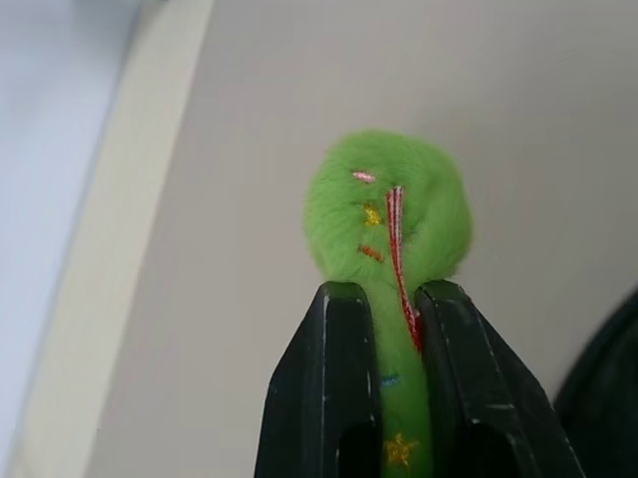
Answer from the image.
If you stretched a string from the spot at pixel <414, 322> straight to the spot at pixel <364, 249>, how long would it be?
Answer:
18 mm
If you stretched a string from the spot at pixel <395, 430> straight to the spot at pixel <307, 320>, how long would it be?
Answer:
21 mm
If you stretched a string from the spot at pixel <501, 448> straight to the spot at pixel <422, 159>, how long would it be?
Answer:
61 mm
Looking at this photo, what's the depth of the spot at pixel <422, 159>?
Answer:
102 mm
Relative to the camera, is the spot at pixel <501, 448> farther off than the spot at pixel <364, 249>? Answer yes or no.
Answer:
no
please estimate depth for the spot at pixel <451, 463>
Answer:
61 mm
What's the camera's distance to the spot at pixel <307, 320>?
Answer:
79 mm
